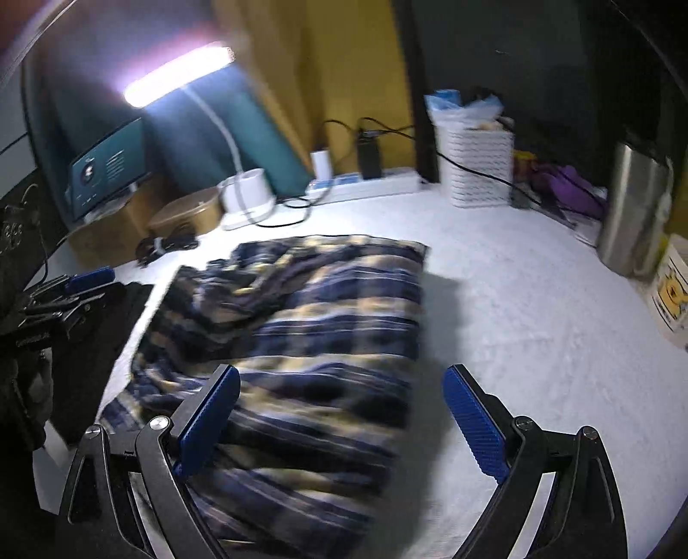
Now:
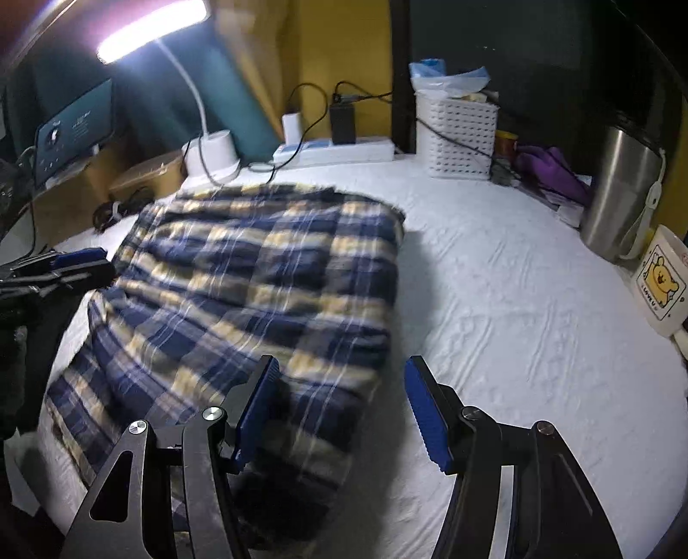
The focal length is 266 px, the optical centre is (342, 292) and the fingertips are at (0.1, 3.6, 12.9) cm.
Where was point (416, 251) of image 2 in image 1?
[442, 285]
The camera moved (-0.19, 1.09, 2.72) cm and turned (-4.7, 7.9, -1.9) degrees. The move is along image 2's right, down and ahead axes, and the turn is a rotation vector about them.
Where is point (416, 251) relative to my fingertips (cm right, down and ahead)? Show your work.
Same point in image 1: (442, 285)
Lens distortion: too large to triangulate
Depth by eye ≈ 21.9 cm
Right of the camera ≈ 6.4 cm
Down from the camera ≈ -3.6 cm
Offset = (right, down, depth) - fingertips = (6.4, -3.6, 21.9) - (0.1, 3.6, 12.9) = (6.3, -7.2, 9.0) cm
Between the fingers? no
